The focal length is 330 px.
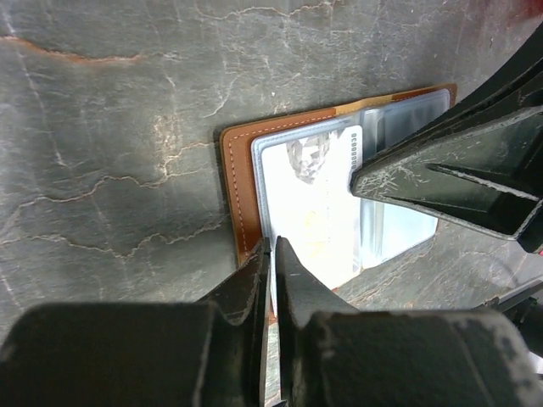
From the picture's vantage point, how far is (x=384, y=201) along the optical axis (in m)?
0.17

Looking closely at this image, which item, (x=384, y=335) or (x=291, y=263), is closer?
(x=384, y=335)

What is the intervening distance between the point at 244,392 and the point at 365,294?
0.587ft

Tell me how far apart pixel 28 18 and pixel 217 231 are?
92 mm

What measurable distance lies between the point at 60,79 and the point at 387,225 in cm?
17.2

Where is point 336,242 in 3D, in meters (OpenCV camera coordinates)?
(0.032, 0.021, 0.178)

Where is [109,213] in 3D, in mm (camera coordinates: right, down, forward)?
(-58, 3, 116)

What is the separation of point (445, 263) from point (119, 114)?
276 mm

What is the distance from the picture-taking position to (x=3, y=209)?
98 millimetres

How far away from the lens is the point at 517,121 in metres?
0.14

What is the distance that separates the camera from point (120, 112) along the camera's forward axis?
10.9 centimetres

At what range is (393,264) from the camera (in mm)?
235

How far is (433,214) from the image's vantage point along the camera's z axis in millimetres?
162

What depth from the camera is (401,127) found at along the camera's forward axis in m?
0.18

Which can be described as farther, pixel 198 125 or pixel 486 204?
pixel 486 204

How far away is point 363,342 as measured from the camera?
31 mm

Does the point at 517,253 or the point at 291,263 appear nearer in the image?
the point at 291,263
